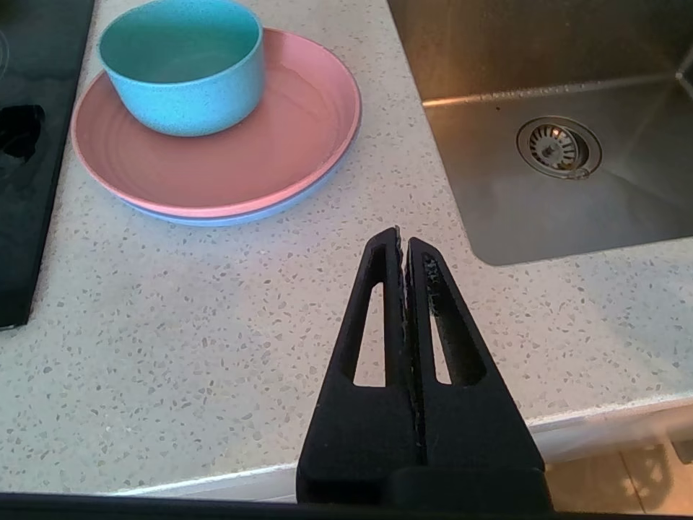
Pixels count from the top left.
Question: How far from the camera would you say point (645, 348) is?
Answer: 27.1 cm

Question: What is the distance between the camera and the pale-blue plate @ (236, 219)?
Answer: 31.4 cm

Question: What is the distance between the camera and point (608, 172)?
Answer: 60.1 cm

